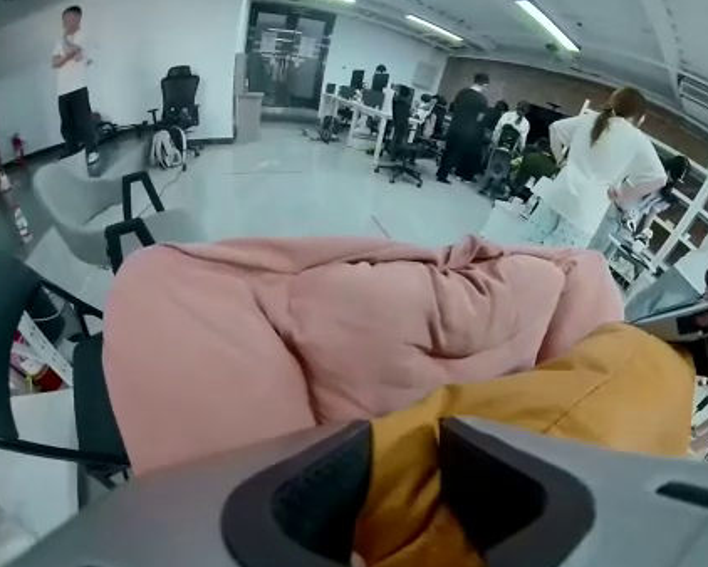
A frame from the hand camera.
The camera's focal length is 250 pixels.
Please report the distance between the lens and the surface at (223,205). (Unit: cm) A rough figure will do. 214
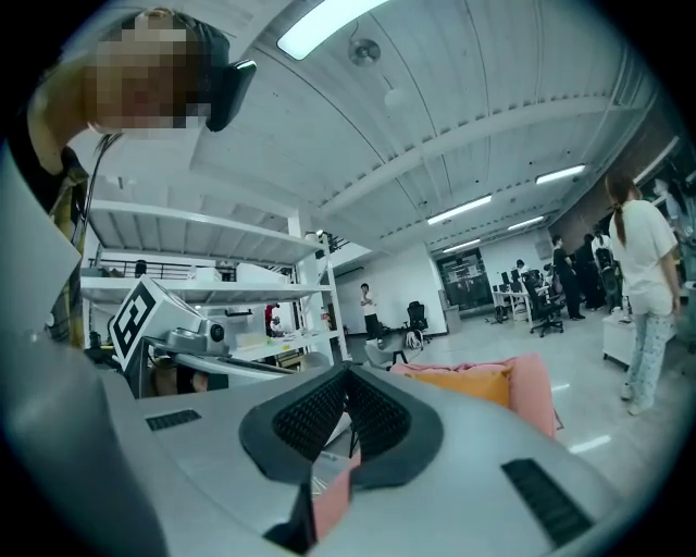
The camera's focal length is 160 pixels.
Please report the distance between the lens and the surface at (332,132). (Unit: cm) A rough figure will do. 133
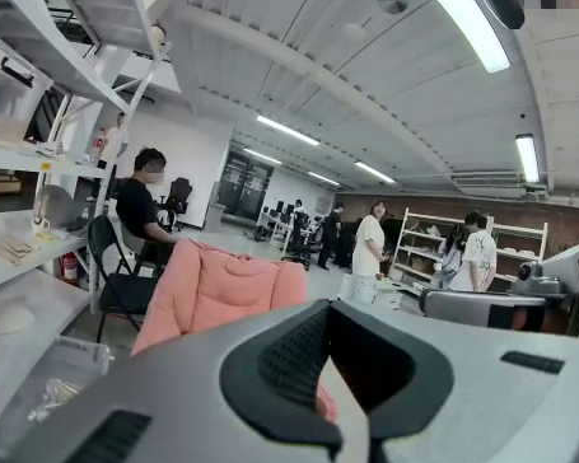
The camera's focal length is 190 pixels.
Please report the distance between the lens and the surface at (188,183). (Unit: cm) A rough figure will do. 432
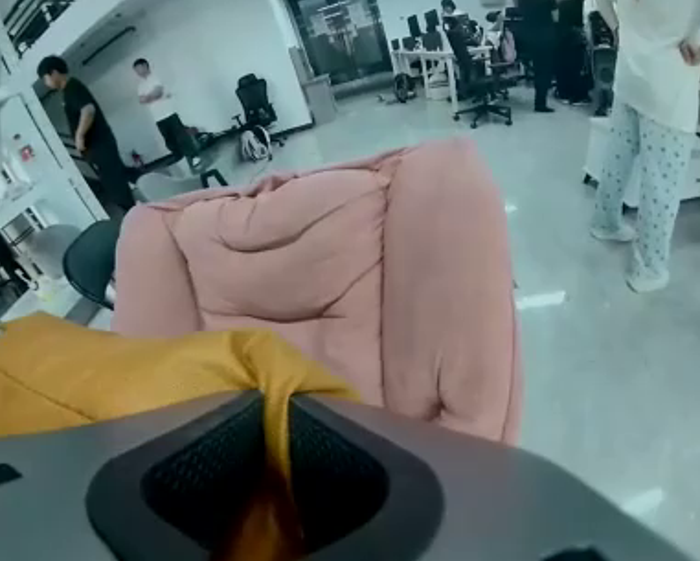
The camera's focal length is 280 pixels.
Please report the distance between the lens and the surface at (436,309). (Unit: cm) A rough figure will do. 33
